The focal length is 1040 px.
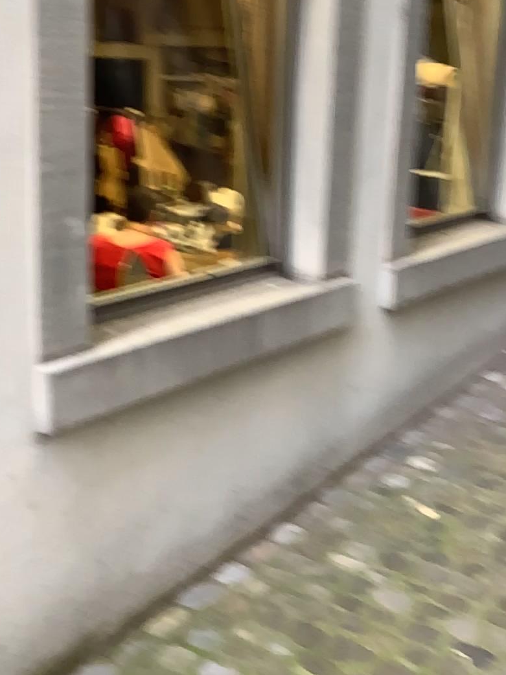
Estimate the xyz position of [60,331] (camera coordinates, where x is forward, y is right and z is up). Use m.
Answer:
(2.08, -0.38, 0.01)

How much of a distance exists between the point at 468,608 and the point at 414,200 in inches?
48.4

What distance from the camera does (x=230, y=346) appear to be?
98.0 inches

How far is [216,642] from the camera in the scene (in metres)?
2.45

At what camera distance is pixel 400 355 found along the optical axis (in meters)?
3.23

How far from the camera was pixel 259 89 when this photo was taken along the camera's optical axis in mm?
3052

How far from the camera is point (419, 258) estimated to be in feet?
10.5

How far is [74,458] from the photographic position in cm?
218

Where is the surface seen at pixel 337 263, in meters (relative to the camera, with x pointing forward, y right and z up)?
(2.91, 0.24, 0.21)

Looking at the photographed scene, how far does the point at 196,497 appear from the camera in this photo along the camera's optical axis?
8.35ft

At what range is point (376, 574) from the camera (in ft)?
8.91

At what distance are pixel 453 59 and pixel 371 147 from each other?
0.62m

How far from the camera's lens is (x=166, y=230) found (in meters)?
4.43

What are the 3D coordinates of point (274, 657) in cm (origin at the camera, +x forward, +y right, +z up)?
(241, 5, -72)
